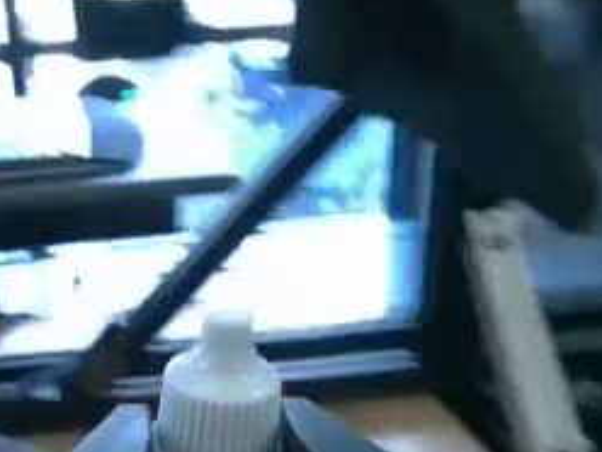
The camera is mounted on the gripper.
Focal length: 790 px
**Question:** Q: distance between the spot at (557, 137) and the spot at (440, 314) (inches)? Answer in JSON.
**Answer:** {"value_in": 13.8}

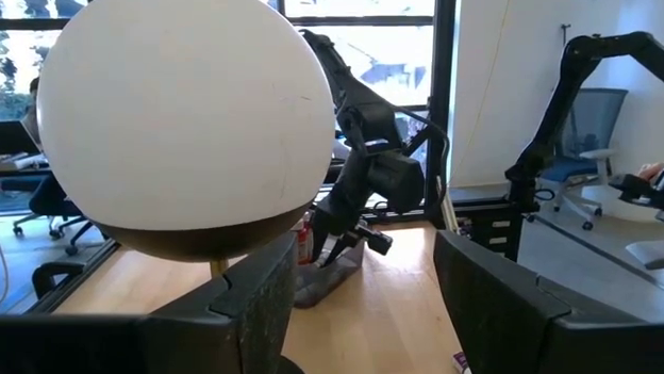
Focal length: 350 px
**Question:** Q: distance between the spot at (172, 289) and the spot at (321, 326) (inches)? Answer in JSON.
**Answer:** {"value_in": 11.4}

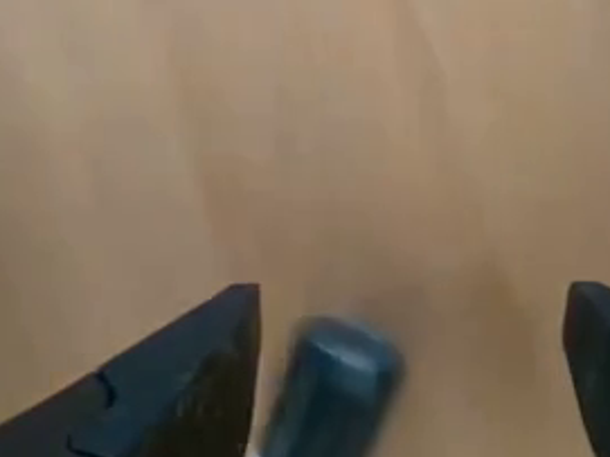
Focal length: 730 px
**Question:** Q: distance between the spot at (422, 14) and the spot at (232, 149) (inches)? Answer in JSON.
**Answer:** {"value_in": 1.7}

